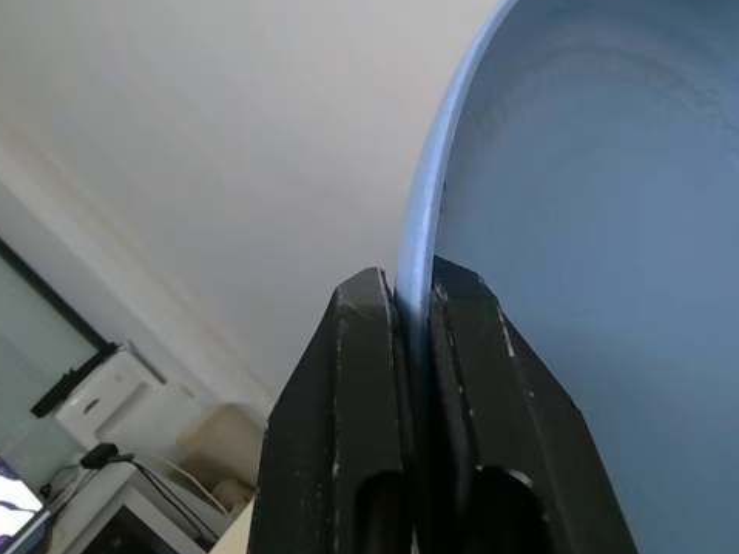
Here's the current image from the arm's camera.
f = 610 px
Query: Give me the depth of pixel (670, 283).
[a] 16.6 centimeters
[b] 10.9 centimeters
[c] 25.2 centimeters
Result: a
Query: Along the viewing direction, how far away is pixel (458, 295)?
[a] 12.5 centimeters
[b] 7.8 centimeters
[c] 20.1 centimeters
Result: b
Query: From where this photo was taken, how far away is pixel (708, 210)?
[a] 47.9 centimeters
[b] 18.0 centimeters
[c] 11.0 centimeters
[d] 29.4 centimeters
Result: b
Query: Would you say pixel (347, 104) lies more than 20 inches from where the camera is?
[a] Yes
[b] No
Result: a
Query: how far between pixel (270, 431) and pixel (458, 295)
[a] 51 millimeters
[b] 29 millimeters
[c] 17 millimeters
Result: b
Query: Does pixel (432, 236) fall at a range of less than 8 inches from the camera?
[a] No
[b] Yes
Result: b
